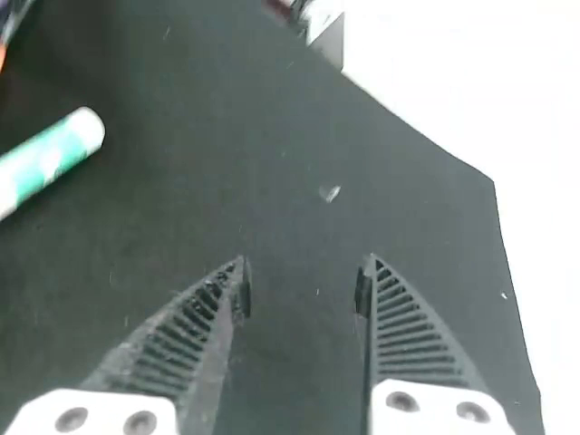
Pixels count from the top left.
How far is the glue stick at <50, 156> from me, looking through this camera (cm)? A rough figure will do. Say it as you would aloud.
Twenty-three centimetres.
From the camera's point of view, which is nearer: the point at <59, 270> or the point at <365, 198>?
The point at <59, 270>.
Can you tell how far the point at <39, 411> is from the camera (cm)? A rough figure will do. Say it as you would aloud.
Seven centimetres.
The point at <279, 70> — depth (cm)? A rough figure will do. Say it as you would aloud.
Thirty-eight centimetres.
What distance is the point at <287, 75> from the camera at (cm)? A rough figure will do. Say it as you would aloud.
Thirty-eight centimetres.
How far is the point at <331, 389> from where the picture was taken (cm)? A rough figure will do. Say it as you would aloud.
Twenty-seven centimetres.
